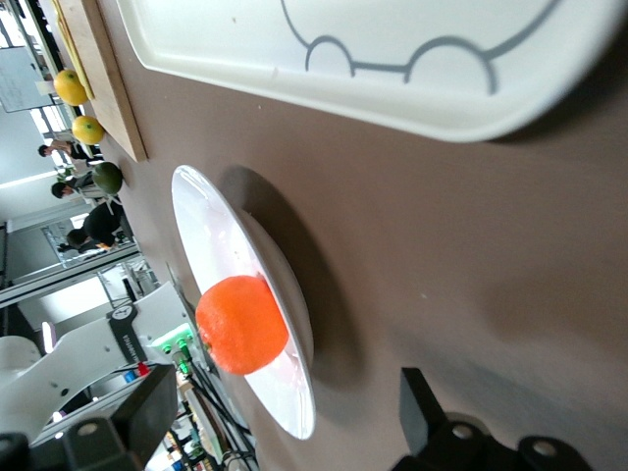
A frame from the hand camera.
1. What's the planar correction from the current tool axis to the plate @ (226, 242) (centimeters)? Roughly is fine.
7 cm to the left, then 4 cm up
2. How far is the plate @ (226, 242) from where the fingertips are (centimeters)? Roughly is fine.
about 19 cm
